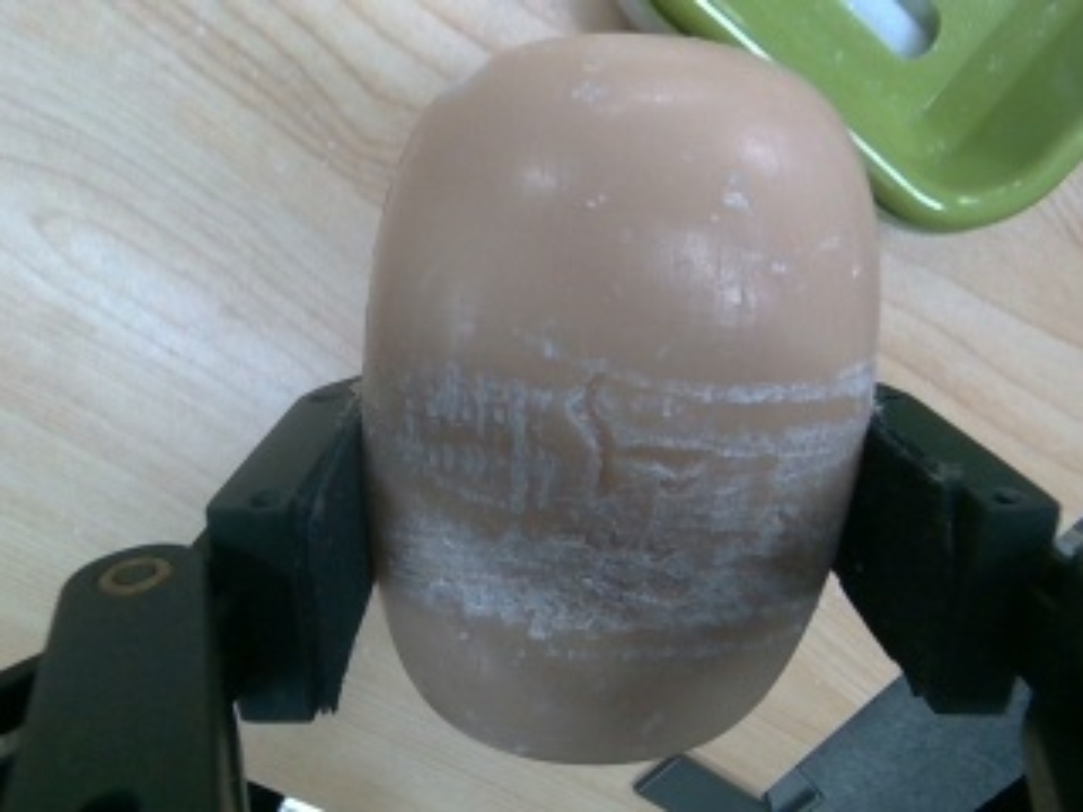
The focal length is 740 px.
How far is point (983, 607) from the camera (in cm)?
7.2
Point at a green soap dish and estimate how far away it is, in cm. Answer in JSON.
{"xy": [979, 89], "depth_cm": 14.3}
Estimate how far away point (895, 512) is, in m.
0.081
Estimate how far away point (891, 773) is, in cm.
120.3
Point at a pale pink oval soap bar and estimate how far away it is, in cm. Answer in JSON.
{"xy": [624, 289], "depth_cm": 6.6}
